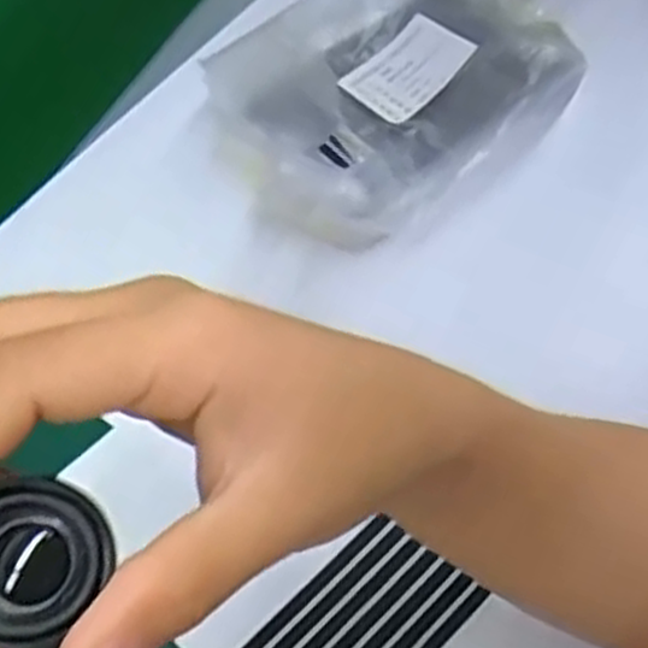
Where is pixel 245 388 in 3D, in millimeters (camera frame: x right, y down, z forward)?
(-16, 13, 190)

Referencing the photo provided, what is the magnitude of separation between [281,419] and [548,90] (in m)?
0.375

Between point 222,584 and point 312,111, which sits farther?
point 312,111

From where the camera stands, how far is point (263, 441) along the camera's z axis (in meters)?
0.191

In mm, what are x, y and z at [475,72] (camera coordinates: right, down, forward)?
(84, -140, 525)

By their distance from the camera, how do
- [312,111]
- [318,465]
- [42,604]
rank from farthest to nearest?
1. [312,111]
2. [318,465]
3. [42,604]

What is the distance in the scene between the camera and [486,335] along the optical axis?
1.987 feet

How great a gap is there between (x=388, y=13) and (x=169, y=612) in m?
0.461

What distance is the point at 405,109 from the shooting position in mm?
530

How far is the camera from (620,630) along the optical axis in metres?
0.351

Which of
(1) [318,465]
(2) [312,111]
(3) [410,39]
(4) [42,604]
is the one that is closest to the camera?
(4) [42,604]

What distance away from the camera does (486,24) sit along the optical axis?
1.763 feet

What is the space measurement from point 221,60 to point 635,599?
347 millimetres

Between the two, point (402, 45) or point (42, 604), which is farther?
point (402, 45)

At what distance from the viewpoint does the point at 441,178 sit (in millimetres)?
499

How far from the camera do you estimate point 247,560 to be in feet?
0.600

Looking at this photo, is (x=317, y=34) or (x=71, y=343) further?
(x=317, y=34)

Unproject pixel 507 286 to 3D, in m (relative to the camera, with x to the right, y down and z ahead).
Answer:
(0.114, -0.024, 0.586)

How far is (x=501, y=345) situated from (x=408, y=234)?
125 millimetres

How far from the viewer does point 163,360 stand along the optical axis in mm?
182

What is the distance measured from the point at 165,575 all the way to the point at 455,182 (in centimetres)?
36.6

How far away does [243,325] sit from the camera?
197mm

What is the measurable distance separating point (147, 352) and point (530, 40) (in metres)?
0.408
